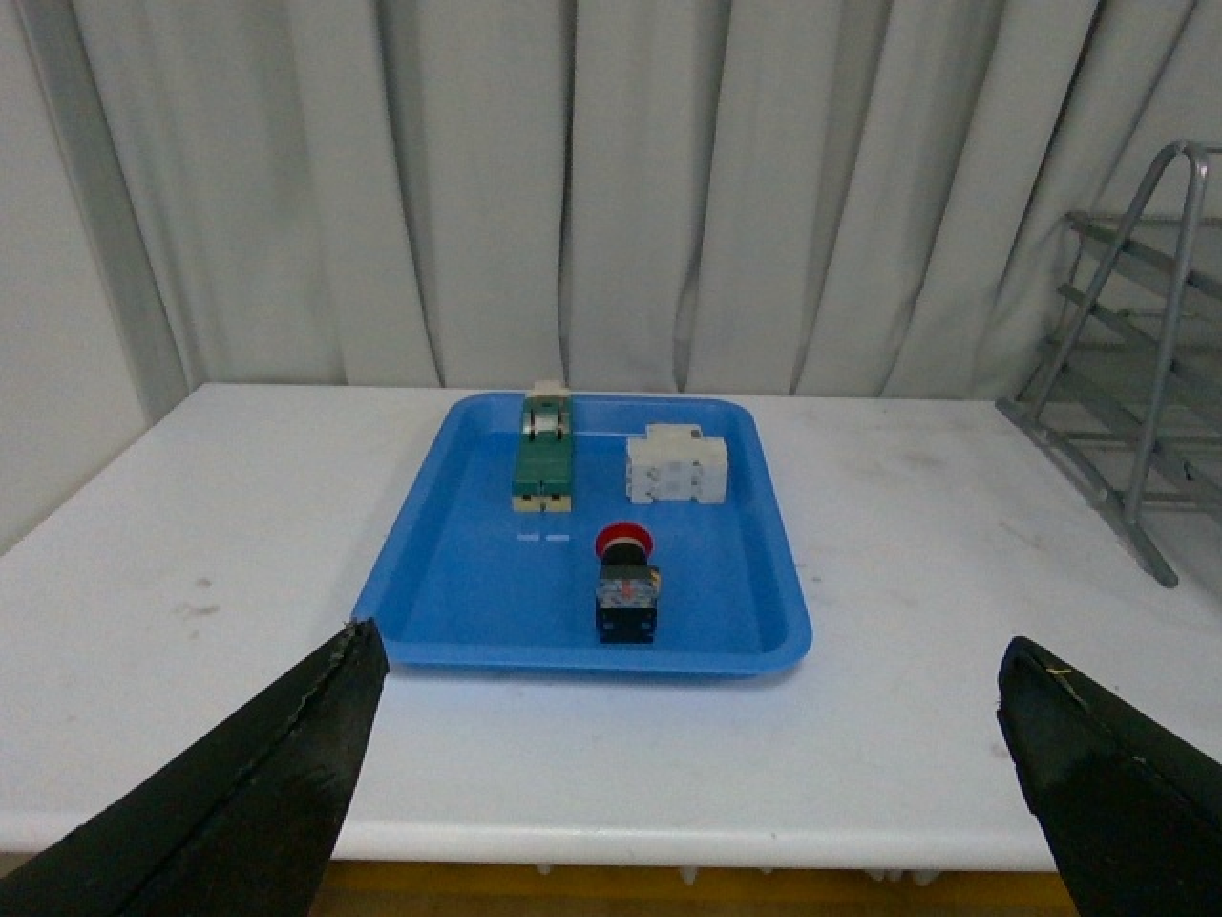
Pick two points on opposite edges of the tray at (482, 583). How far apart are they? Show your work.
Physical size ≈ 26.5 cm
Edge pixels: (393, 527), (786, 539)
Size in the image = √((786 - 393)² + (539 - 527)²) = 393 px
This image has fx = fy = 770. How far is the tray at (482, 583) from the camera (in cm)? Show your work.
Depth = focal length · physical size / size in the image = 770 · 26.5 / 393 = 51.9 cm
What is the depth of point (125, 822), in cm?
6.5
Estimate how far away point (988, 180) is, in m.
0.631
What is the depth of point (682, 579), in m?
0.523
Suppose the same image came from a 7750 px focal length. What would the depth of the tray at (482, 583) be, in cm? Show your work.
Depth = focal length · physical size / size in the image = 7750 · 26.5 / 393 = 522.6 cm
